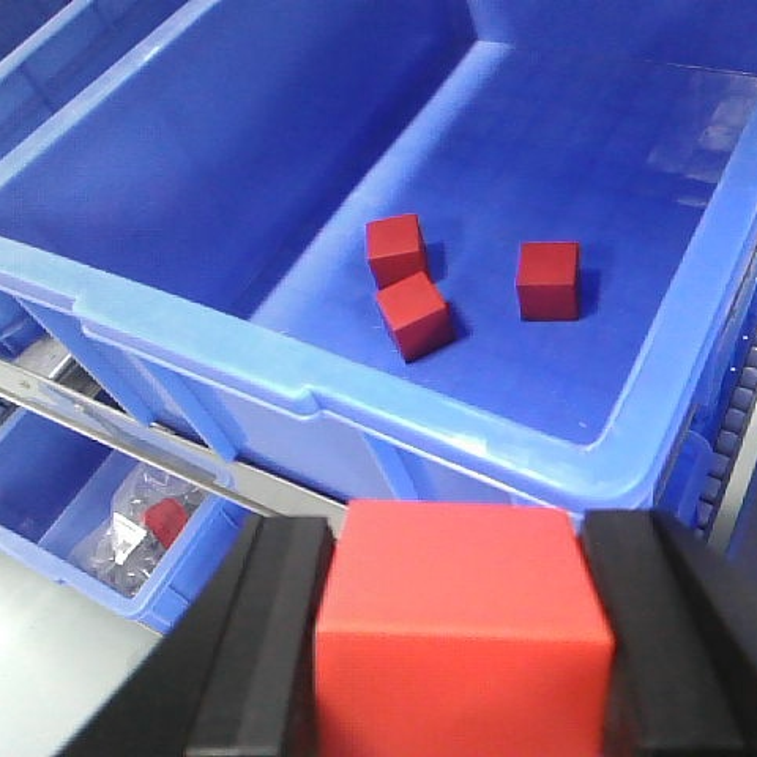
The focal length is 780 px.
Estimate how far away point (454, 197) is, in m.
0.58
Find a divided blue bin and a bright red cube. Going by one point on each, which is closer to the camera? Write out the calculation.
Divided blue bin: at (33, 489), depth: about 105.6 cm
Bright red cube: at (395, 240), depth: about 51.1 cm
Comparison: 51.1 < 105.6
Closer: bright red cube
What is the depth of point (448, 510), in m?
0.11
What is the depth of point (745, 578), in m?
0.09
